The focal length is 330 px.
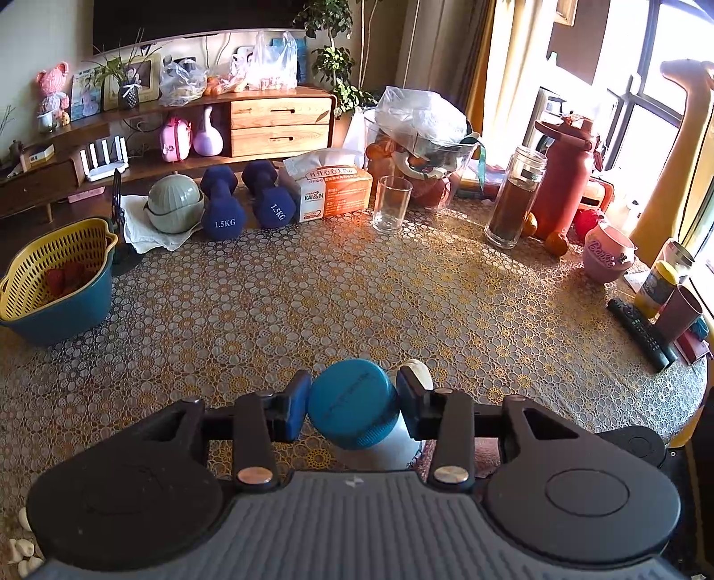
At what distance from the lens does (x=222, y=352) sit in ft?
1.030

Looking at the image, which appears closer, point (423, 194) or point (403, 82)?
point (423, 194)

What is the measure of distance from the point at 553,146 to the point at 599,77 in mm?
2023

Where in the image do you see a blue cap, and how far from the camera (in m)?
(353,411), 0.121 m

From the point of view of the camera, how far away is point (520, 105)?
1.386m

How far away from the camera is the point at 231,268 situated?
404mm

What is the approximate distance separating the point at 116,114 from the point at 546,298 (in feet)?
6.022

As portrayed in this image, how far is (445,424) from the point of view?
8.2 centimetres

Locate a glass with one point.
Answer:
[392,203]

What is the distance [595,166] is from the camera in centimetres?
50.2

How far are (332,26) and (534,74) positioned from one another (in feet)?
3.526

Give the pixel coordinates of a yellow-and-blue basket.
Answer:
(58,281)

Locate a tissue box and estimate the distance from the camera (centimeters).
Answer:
(333, 188), 48.0 centimeters

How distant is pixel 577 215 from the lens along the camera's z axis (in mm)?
621

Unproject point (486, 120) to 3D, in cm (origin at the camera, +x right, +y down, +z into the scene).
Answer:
(64.6, -85.7, 137.2)

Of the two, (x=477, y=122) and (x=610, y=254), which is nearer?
(x=610, y=254)

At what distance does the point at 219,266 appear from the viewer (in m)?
0.405

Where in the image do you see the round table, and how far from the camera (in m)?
(357, 290), 0.405 m

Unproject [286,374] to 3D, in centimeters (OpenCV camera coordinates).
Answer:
(-6.3, 7.4, 30.6)

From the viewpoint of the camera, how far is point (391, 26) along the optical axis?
133.2 centimetres

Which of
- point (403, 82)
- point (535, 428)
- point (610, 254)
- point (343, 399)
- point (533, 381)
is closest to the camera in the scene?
point (535, 428)

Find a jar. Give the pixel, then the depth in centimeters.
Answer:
(513,199), 47.3 centimeters

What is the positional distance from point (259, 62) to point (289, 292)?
1.565m
